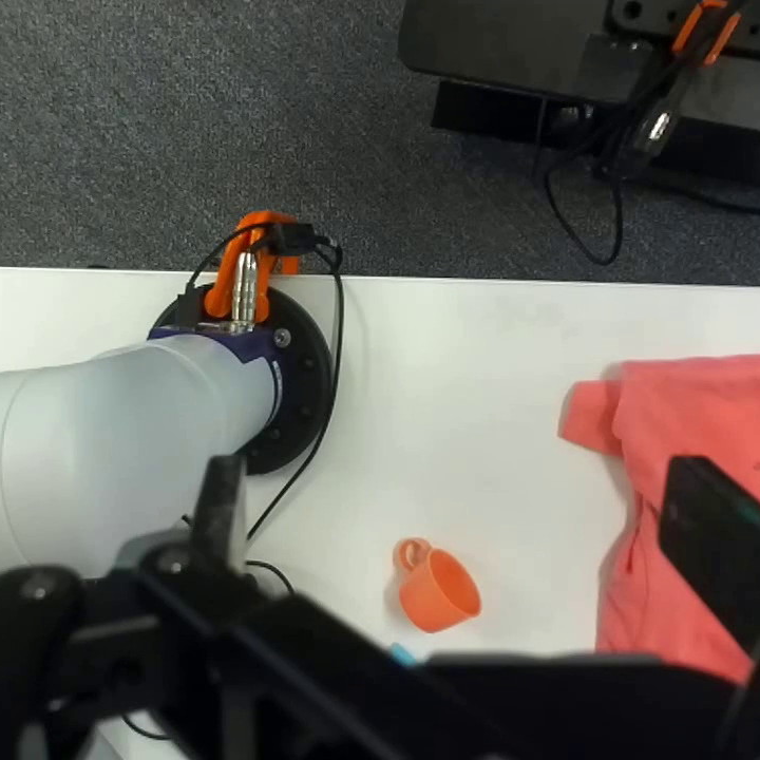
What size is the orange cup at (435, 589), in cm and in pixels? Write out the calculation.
Actual span: about 7.3 cm
Edge pixels: (415, 539), (451, 625)
Apparent span = sqrt((451 - 415)^2 + (625 - 539)^2) = 93 px
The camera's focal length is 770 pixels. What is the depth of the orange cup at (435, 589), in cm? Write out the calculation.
Distance from the camera = focal length * actual span / apparent span = 770 * 7.3 / 93 = 60.4 cm
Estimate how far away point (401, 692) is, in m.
0.081
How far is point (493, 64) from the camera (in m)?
0.555
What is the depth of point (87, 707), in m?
0.113
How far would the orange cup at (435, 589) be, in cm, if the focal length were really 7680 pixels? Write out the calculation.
Distance from the camera = focal length * actual span / apparent span = 7680 * 7.3 / 93 = 602.8 cm
